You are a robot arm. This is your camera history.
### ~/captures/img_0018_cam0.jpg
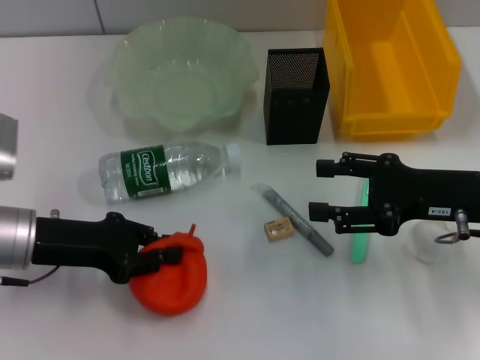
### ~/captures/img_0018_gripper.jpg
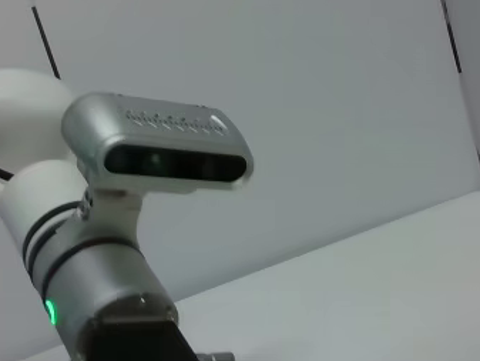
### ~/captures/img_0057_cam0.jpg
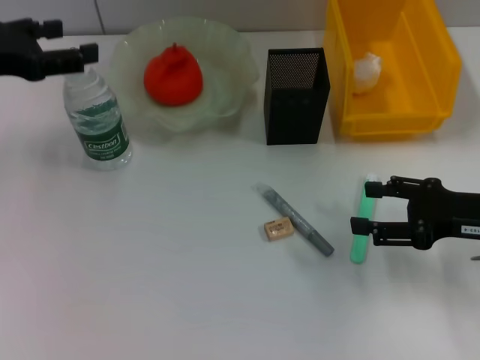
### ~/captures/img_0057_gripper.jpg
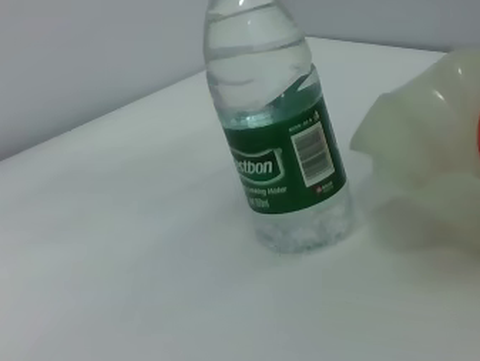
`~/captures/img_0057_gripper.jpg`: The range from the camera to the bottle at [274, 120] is 46.0 cm.
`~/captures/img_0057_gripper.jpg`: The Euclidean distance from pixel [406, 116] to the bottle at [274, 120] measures 9.6 cm.
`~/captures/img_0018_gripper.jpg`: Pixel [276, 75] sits 86.8 cm from the camera.
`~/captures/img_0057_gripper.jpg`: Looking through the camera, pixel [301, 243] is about 48.9 cm away.
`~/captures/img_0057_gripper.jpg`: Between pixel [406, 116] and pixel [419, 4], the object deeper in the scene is pixel [419, 4].
